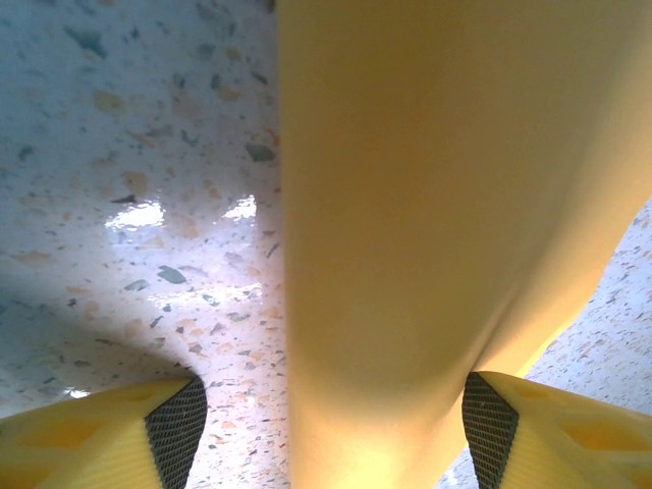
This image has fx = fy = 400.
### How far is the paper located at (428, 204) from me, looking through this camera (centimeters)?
6.7 cm

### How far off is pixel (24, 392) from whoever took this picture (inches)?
3.0 in

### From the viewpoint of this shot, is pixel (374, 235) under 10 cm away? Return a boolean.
true

